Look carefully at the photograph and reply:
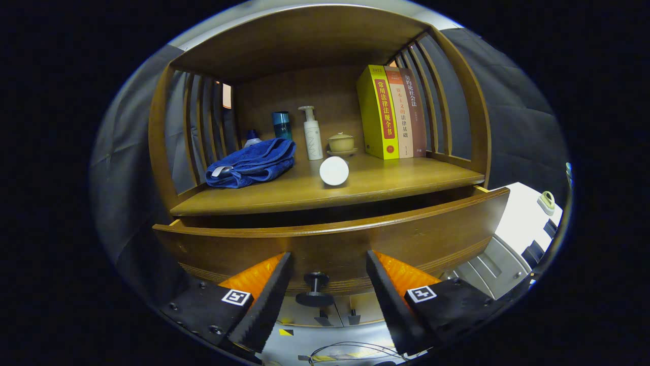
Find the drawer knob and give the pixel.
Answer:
[315,290]

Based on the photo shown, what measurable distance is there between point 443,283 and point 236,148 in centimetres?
55.2

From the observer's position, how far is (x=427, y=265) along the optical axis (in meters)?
0.142

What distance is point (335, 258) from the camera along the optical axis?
134 millimetres

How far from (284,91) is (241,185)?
33.6 centimetres

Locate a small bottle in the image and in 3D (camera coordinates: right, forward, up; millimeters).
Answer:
[252,138], at (-229, 433, 175)

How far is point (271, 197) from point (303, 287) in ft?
0.415

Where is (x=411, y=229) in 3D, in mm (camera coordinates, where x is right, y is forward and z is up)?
(71, 128, -39)

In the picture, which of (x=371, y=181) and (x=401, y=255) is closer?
(x=401, y=255)

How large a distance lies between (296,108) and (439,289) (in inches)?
20.11

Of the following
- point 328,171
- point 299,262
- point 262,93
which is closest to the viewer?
point 299,262

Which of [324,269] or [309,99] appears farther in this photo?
[309,99]

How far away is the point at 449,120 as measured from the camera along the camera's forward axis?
239mm

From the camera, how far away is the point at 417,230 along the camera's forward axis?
128 millimetres

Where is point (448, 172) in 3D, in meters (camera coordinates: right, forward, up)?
(0.181, 0.206, 0.030)

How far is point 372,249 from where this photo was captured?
133 millimetres

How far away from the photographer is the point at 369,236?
0.421 feet

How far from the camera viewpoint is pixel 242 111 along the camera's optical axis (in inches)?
15.79

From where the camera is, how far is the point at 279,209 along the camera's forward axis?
0.178m
